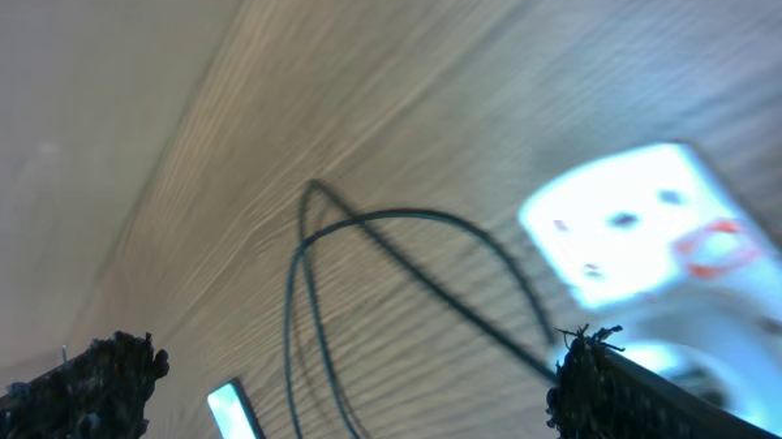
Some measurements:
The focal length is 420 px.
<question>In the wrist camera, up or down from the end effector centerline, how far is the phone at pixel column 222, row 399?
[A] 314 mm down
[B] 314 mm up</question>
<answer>A</answer>
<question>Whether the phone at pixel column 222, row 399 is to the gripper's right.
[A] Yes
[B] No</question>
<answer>B</answer>
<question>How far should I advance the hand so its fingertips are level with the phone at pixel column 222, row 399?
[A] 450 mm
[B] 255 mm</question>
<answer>B</answer>
